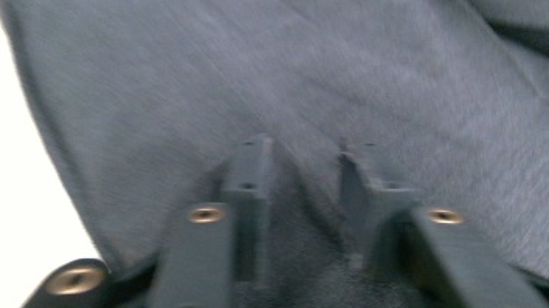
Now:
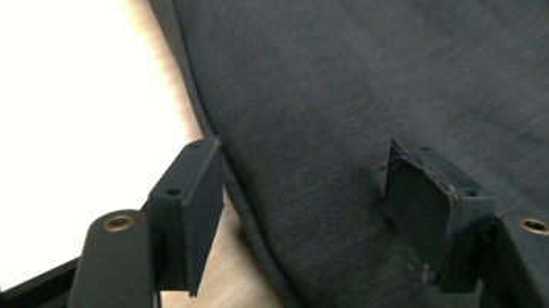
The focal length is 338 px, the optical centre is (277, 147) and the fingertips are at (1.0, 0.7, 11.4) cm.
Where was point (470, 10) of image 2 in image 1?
out of view
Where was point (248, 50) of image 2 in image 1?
[84, 43]
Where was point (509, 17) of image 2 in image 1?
out of view
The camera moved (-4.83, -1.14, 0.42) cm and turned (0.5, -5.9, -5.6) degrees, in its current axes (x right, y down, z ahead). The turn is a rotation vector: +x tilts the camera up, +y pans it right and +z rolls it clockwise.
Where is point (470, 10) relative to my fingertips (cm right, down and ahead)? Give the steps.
Match in image 1: out of view, so can't triangulate
Depth by eye ~ 17.7 cm
Right of the camera ~ 10.2 cm
Down from the camera ~ -7.3 cm
Offset = (right, down, depth) - fingertips = (10.2, -7.3, 17.7) - (1.0, 0.7, 11.4) = (9.2, -8.0, 6.3) cm
Between the fingers? no
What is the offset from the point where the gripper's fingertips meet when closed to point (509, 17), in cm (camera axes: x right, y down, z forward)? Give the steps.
Match in image 1: out of view, so can't triangulate
Depth by eye ~ 17.7 cm
Right of the camera ~ 12.3 cm
Down from the camera ~ -6.9 cm
Offset = (right, down, depth) - fingertips = (12.3, -6.9, 17.7) - (1.0, 0.7, 11.4) = (11.3, -7.6, 6.3) cm
Between the fingers? no
